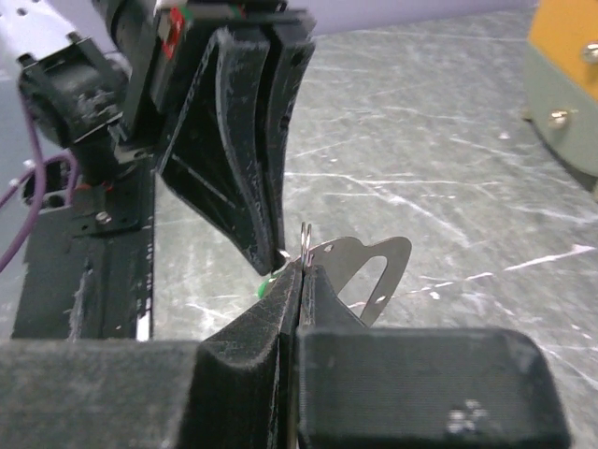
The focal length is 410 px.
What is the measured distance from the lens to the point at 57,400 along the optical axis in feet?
0.105

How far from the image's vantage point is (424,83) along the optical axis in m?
0.580

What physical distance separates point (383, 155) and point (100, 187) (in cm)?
32.9

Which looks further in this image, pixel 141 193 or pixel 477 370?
pixel 141 193

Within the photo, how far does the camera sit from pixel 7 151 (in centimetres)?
52.8

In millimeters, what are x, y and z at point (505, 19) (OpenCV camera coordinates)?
(366, -365, 693)

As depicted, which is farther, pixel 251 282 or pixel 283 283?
pixel 251 282

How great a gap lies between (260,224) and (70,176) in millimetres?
375

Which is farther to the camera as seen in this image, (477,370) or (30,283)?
(30,283)

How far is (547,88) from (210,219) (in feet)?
1.385

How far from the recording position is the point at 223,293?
0.384 m

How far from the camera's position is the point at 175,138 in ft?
0.648

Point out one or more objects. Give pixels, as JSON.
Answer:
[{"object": "plate", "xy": [377, 257]}]

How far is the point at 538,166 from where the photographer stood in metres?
0.462

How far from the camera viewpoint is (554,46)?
0.419 meters

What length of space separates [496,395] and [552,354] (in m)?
0.367

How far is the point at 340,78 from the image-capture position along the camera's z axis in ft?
1.972

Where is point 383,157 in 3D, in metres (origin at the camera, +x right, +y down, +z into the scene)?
(0.103, -0.081, 0.486)
